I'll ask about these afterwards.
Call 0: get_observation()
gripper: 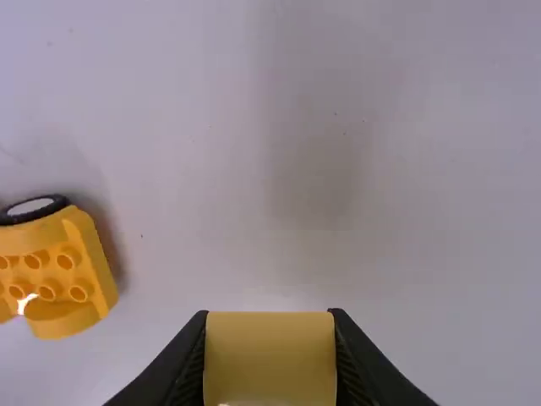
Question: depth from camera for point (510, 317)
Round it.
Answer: The depth is 14 centimetres.

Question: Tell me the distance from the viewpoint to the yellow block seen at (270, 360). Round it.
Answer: The depth is 8 centimetres.

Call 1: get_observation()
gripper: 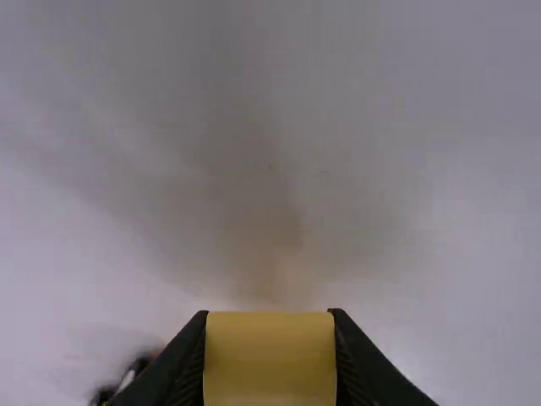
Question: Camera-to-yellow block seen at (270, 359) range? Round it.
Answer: The depth is 8 centimetres.

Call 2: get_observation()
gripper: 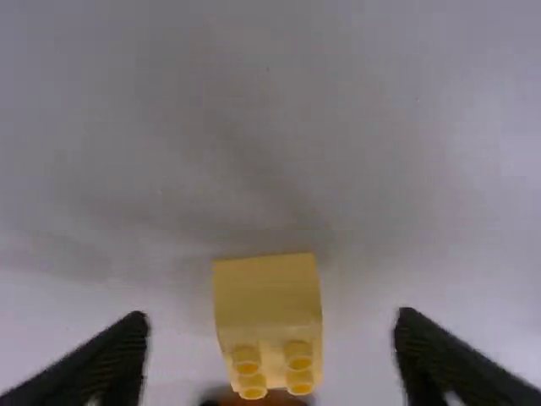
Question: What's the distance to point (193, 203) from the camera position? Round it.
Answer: Roughly 9 centimetres from the viewpoint.

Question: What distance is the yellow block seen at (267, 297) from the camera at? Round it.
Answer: About 9 centimetres.

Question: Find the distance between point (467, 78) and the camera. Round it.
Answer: Somewhere near 8 centimetres.

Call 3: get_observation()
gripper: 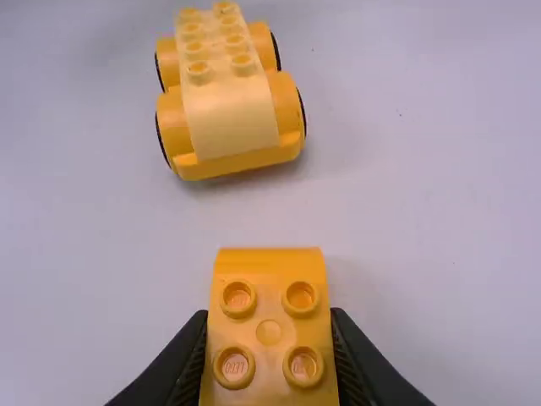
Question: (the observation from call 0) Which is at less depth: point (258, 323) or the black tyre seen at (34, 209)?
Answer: Should be point (258, 323).

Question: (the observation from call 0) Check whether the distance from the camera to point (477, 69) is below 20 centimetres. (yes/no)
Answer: Yes

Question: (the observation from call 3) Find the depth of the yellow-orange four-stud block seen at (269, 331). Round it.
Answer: Approximately 9 centimetres.

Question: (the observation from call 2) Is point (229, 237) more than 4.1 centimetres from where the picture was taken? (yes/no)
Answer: Yes

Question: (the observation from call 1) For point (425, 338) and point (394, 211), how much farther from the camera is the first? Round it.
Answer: About 4 centimetres further away.

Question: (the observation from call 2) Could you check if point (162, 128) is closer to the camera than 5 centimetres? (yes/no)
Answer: No

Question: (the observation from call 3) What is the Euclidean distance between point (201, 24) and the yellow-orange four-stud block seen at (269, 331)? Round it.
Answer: About 13 centimetres.

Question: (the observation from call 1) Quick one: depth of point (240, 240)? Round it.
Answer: Point (240, 240) sits about 10 centimetres away.

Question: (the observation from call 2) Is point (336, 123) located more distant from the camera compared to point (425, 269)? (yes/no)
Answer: No

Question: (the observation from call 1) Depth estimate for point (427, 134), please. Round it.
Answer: I'd estimate 8 centimetres.

